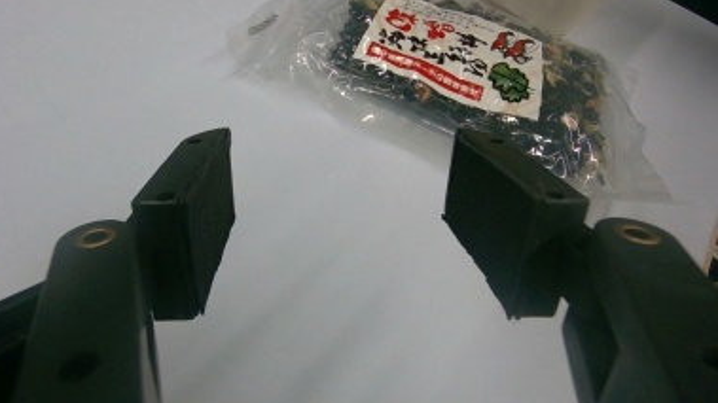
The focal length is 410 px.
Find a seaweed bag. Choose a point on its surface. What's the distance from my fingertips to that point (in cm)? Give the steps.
Where the fingertips would meet: at (334, 160), depth ~ 10.8 cm
Seaweed bag: at (381, 40), depth ~ 27.6 cm
Forward = object depth - fingertip depth = 27.6 - 10.8 = 16.8 cm
Right of the fingertips ~ 3.9 cm
Down from the fingertips ~ -8.8 cm
Distance = sqrt(forward**2 + right**2 + down**2) = sqrt(16.8**2 + 3.9**2 + (-8.8)**2) = 19.4 cm
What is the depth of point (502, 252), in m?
0.088
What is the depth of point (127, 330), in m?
0.055
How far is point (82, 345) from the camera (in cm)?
5.3
